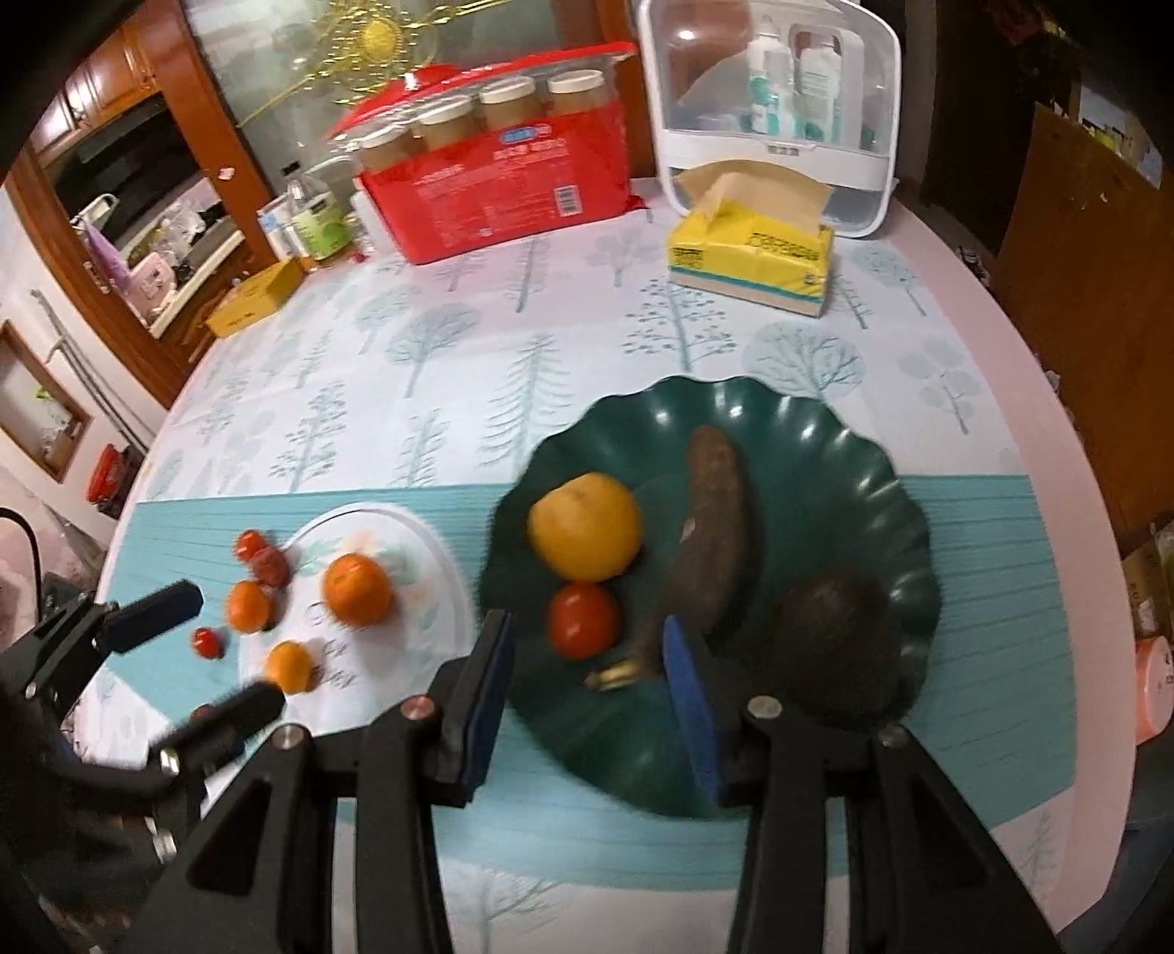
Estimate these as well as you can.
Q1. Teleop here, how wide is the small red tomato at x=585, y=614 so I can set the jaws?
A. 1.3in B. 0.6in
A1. A

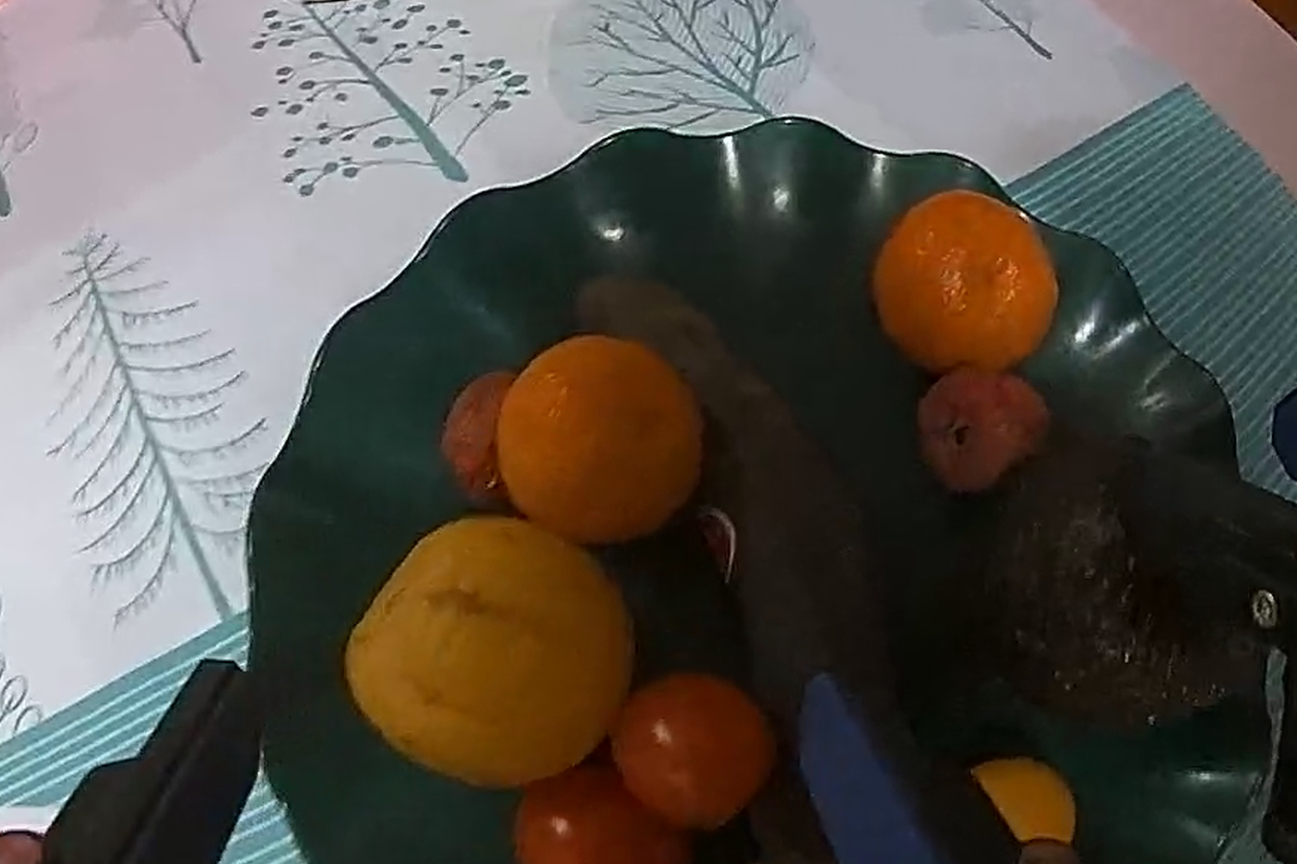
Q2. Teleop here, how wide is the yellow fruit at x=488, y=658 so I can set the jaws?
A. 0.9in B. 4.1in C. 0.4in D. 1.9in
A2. D

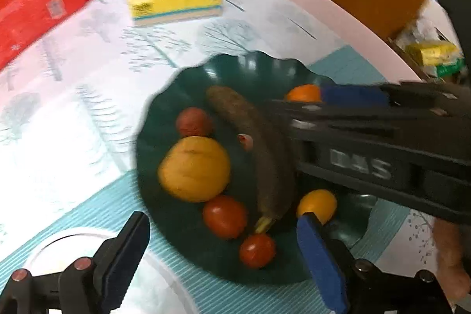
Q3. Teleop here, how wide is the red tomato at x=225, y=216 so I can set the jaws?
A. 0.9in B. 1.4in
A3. B

